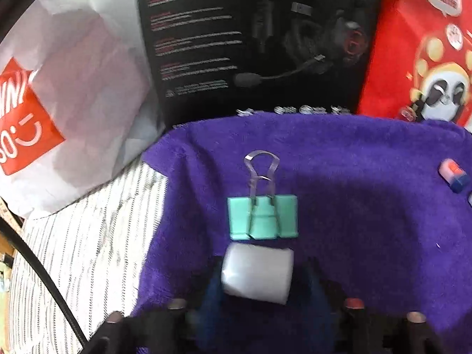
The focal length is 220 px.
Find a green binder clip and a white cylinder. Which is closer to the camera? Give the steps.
Green binder clip: at (263, 216), depth ≈ 13.2 cm
White cylinder: at (256, 278), depth ≈ 9.8 cm
Depths: 9.8 < 13.2
Closer to the camera: white cylinder
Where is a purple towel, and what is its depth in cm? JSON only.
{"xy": [374, 191], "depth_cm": 16.2}
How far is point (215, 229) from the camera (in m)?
0.136
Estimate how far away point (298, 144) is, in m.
0.172
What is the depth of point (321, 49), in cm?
15.1
